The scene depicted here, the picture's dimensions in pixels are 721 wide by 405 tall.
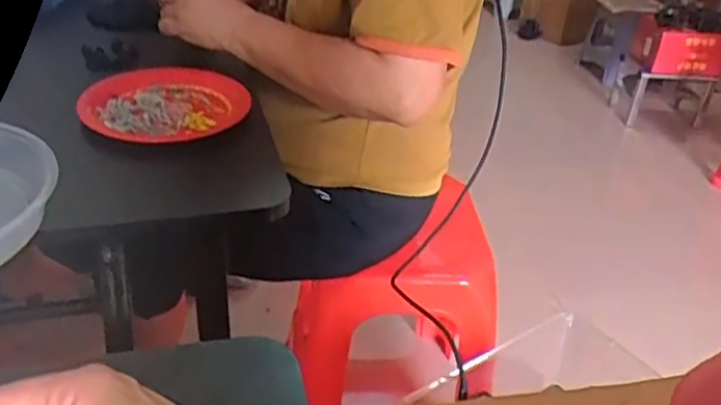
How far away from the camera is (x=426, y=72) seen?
0.714 m

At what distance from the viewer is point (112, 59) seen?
2.662ft

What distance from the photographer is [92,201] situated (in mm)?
673

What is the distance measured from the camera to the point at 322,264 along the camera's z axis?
90.7cm

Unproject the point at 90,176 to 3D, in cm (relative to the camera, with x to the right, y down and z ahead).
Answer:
(-26.4, -2.6, 66.4)

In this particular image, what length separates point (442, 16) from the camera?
67.5 cm

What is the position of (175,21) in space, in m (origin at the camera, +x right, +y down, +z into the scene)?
(-0.215, -0.210, 0.787)

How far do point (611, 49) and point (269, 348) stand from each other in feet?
7.982

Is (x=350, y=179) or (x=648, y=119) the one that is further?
(x=648, y=119)

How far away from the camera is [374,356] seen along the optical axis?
137.2 centimetres

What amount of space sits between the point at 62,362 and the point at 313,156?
36.0 cm

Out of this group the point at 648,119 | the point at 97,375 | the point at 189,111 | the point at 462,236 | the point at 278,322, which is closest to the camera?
the point at 97,375

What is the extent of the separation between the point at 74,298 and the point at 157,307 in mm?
358

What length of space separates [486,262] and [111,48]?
628 millimetres

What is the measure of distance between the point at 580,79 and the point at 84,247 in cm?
244.0

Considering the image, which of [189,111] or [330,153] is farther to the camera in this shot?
[330,153]

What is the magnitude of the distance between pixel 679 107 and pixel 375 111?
2.199 metres

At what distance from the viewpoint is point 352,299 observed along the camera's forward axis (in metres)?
1.078

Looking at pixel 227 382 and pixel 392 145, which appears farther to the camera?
pixel 392 145

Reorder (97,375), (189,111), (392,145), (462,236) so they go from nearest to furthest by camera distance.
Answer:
(97,375) → (189,111) → (392,145) → (462,236)

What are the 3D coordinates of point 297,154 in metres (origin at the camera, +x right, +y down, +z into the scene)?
(-0.078, -0.060, 0.842)

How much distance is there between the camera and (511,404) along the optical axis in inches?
13.87

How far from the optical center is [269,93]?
2.654 ft
